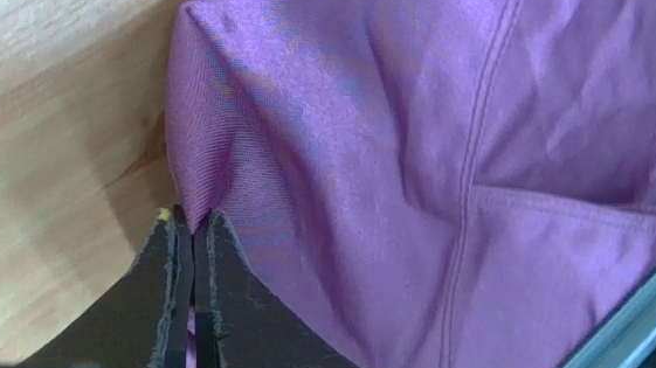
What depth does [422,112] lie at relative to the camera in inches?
9.74

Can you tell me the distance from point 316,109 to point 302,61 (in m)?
0.015

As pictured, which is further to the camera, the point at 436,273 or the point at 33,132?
the point at 436,273

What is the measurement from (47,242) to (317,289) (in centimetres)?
9.2

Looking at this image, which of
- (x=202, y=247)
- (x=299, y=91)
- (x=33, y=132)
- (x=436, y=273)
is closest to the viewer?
(x=202, y=247)

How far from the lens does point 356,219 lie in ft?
0.780

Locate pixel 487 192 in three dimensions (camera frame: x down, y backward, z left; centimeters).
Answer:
(0.2, -28.3, -5.5)

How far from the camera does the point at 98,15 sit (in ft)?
0.551

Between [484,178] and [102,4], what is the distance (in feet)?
0.521

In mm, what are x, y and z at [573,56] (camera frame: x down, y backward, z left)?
(-47, -292, -88)

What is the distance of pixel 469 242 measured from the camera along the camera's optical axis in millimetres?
285

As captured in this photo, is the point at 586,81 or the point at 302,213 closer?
the point at 302,213

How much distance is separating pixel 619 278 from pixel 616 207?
0.039 meters

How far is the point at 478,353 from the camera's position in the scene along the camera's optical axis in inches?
12.23

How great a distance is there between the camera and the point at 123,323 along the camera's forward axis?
0.087m

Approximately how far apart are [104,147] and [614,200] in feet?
0.783

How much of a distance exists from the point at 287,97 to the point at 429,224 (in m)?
0.085

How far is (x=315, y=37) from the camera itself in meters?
0.209

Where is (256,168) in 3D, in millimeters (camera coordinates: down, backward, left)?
(-4, -212, 20)

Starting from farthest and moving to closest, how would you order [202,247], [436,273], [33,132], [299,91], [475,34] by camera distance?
[436,273], [475,34], [299,91], [33,132], [202,247]

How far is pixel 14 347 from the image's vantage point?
0.181 meters

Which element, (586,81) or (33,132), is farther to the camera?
(586,81)

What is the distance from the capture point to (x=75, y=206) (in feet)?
0.590
